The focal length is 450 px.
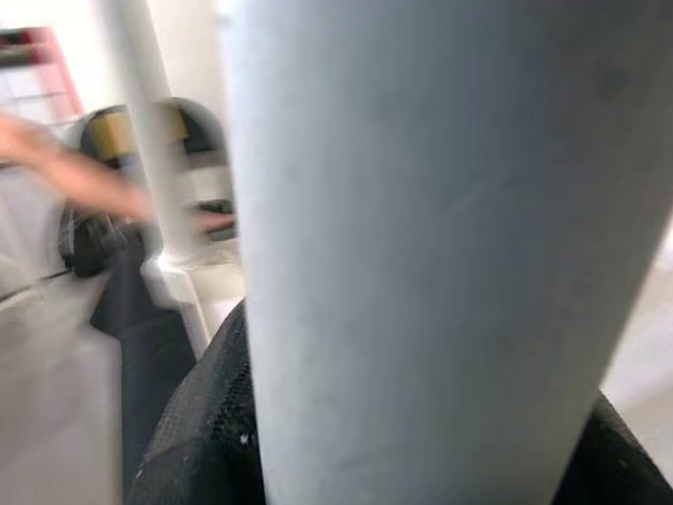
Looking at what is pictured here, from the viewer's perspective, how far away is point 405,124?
41mm

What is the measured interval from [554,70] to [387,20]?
1.5 centimetres

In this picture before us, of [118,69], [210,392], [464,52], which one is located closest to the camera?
[464,52]

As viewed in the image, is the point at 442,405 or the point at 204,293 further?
the point at 204,293

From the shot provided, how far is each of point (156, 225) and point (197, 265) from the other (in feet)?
0.159

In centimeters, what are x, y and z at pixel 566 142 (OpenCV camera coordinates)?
(2.2, -1.0, 4.2)

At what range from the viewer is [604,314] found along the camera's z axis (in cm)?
5.3

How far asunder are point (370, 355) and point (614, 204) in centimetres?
3.0

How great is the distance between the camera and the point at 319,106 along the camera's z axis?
1.70 inches

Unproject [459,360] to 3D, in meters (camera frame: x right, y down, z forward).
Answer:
(0.014, 0.013, 0.052)

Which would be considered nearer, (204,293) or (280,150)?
(280,150)

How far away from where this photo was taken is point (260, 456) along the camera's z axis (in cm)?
6.1

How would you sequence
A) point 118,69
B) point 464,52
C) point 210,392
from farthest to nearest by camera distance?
point 118,69 → point 210,392 → point 464,52

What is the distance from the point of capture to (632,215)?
0.155 ft

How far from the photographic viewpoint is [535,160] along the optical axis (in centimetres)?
4.3

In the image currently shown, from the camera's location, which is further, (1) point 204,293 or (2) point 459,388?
(1) point 204,293

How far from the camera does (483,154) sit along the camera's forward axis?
0.138 ft

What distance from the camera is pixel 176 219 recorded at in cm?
37.2

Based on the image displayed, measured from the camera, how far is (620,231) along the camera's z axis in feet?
0.157

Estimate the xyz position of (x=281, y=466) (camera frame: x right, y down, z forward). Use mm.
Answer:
(-7, 28, 59)
